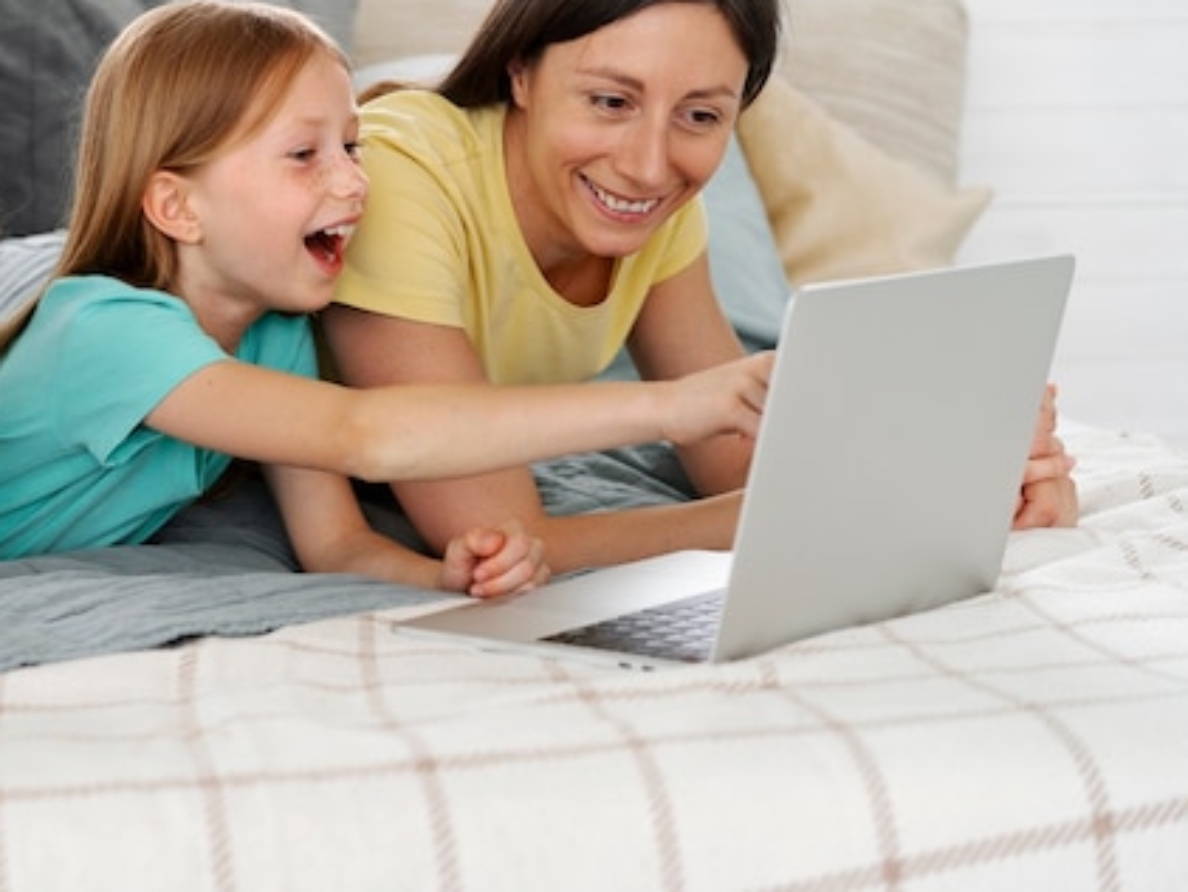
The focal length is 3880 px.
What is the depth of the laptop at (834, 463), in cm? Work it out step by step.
Endpoints: (411, 625), (1023, 467)
Real size: about 32.6 cm
Size in the image = sqrt((1023 - 411)^2 + (625 - 467)^2) = 632 px
Depth = focal length * real size / size in the image = 3880 * 32.6 / 632 = 200.1 cm
